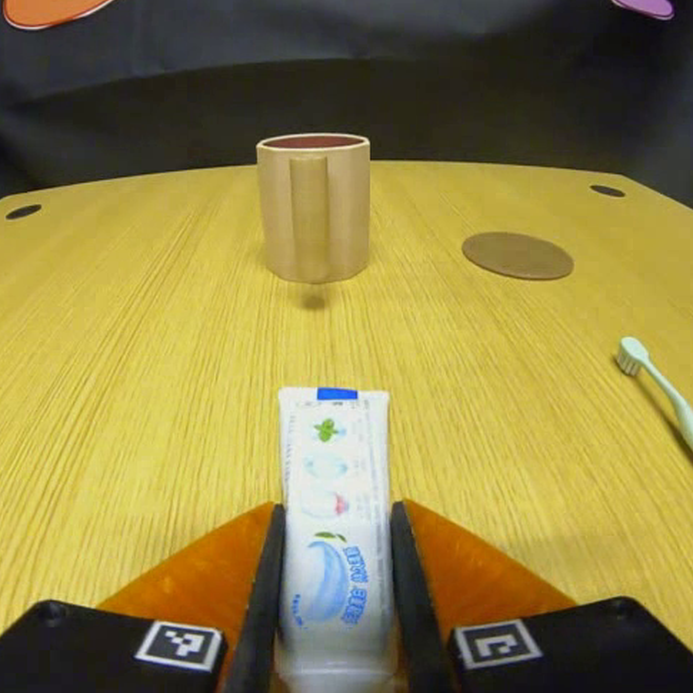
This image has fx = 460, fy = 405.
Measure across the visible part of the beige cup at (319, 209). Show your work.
True size ≈ 7.0 cm
Edges: (260, 209), (370, 209)
Apparent size = 370 - 260 = 110 px
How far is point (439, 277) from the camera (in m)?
0.305
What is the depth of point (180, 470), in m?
0.166
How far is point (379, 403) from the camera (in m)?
0.155
